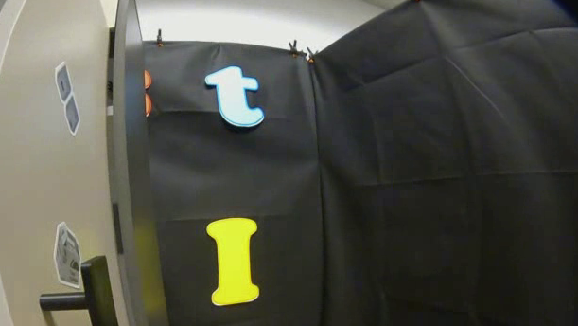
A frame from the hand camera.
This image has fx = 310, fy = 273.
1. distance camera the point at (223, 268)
98.3 centimetres
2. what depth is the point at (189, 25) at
121.0 centimetres
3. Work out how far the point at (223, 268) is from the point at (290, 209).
36.5 centimetres
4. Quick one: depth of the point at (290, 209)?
116.6 centimetres
